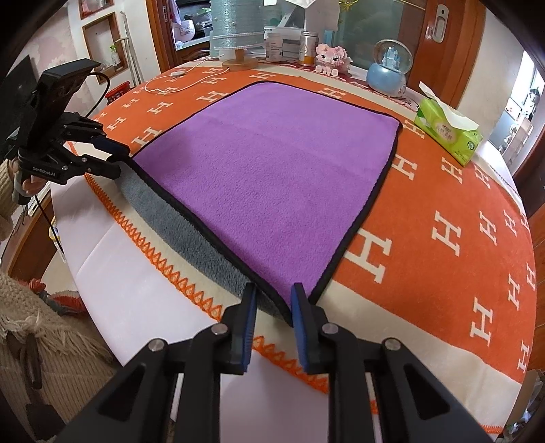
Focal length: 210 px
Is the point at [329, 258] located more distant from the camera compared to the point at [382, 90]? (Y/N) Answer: N
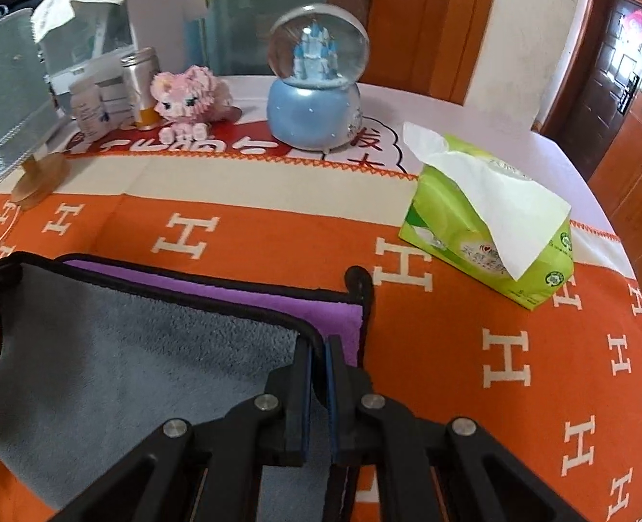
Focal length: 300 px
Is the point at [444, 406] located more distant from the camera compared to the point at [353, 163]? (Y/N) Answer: N
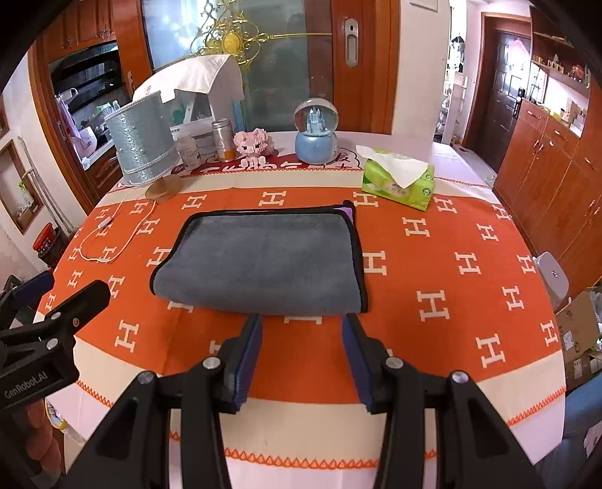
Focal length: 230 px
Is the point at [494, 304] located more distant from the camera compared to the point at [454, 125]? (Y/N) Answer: N
